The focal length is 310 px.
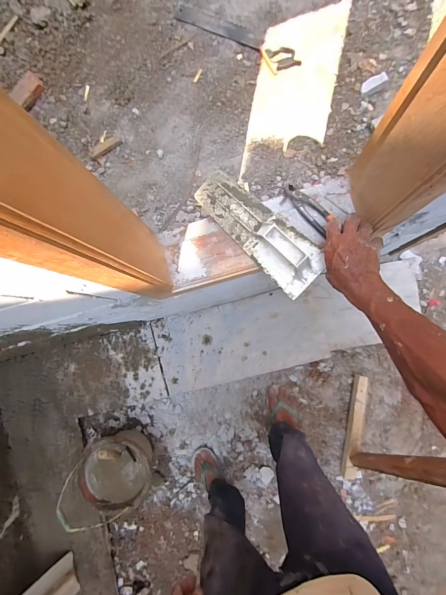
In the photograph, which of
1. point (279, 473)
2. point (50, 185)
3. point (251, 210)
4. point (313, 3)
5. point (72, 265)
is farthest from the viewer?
point (313, 3)

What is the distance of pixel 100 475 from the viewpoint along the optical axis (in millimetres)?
1136

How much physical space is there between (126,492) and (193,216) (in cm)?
111.6

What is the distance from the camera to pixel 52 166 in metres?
0.277

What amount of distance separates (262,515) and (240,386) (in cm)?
55.8

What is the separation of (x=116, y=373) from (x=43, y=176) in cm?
112.2

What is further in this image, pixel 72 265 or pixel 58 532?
pixel 58 532

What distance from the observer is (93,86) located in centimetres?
142.5

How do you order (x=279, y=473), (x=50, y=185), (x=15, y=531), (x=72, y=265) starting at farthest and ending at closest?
(x=15, y=531) > (x=279, y=473) > (x=72, y=265) > (x=50, y=185)

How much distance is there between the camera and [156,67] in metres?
1.381

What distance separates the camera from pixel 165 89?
1.376 metres

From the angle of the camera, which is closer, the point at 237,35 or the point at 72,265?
the point at 72,265

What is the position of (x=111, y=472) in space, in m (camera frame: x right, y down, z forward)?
(-0.426, 0.672, 1.143)

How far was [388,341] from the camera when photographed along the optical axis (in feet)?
1.401

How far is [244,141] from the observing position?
131.4 cm

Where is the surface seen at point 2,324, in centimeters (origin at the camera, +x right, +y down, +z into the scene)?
(-44.7, 5.7, 61.1)

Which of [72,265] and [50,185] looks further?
[72,265]

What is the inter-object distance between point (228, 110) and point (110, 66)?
579 millimetres

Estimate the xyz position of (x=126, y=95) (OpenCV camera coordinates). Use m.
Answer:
(-0.432, -0.892, 1.405)

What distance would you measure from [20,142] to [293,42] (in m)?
1.480

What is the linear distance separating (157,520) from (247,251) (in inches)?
50.21

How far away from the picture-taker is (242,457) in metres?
1.283

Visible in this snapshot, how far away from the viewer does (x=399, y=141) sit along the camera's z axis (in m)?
0.428
